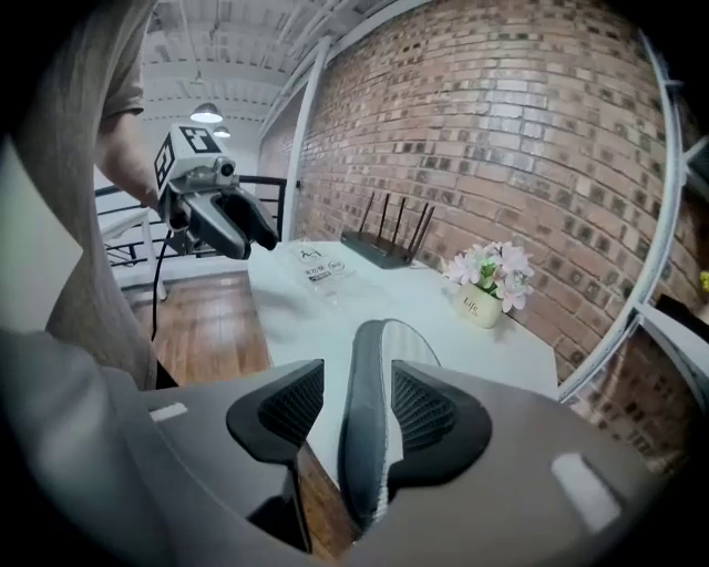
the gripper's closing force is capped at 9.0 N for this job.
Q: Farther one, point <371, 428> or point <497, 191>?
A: Point <497, 191>, by depth.
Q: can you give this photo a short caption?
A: gripper holding a shoe over a white table
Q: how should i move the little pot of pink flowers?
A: hold it by the pot, not the petals
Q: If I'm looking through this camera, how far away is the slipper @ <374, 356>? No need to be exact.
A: About 22 cm from the camera.
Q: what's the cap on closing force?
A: the closing force is capped at 9.0 N.
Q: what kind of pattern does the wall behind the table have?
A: reddish-brown brickwork
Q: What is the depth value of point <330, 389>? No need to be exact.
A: 17 cm.
